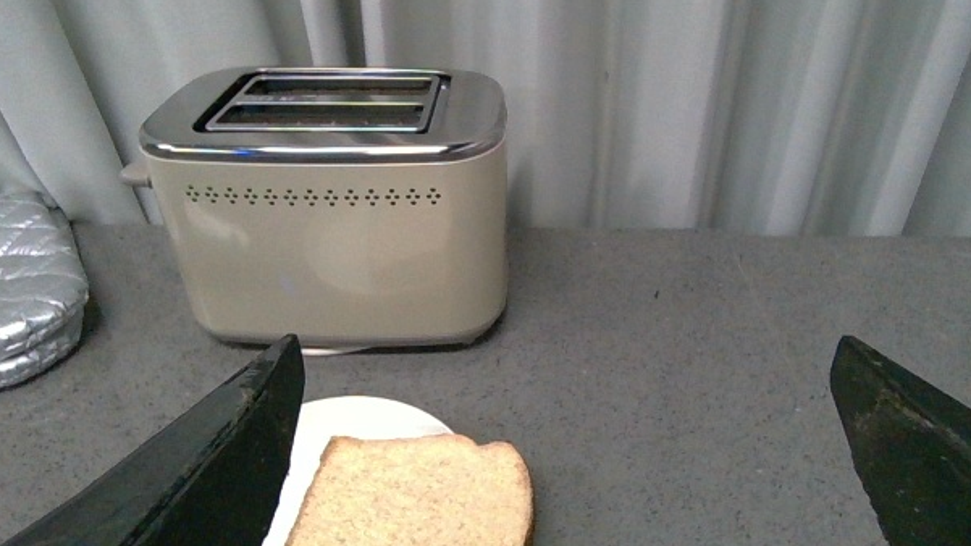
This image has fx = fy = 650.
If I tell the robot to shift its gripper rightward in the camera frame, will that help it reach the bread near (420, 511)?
no
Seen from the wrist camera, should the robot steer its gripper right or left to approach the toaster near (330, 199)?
left
